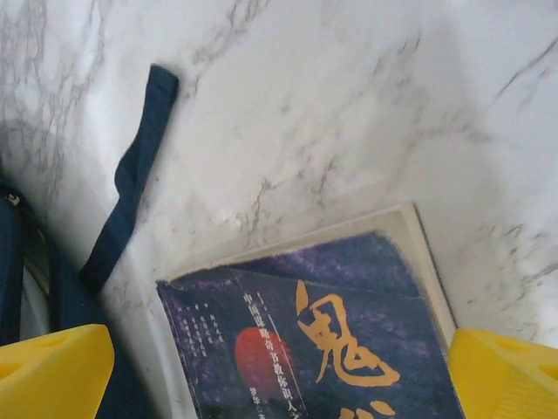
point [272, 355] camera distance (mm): 153
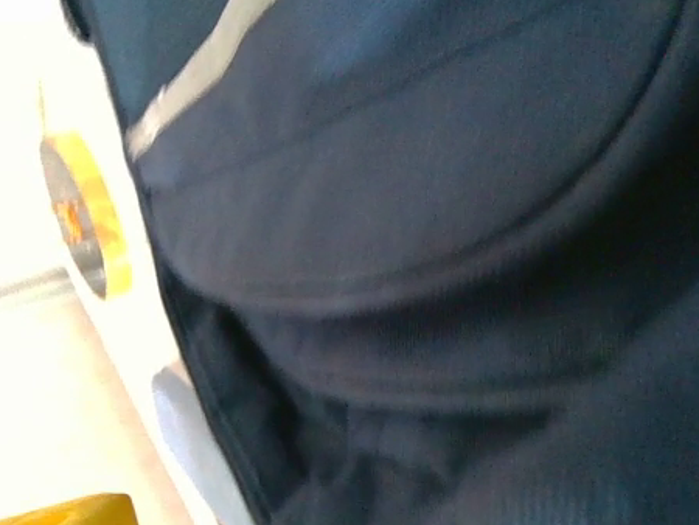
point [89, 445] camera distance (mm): 767
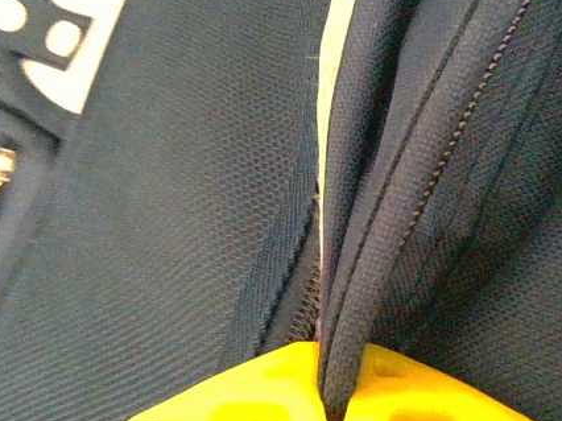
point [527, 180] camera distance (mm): 80
